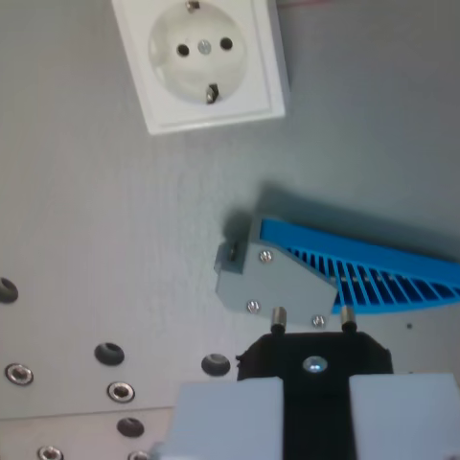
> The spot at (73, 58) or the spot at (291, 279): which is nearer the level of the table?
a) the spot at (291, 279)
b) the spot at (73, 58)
b
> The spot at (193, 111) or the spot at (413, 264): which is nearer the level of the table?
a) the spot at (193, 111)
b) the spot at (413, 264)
b
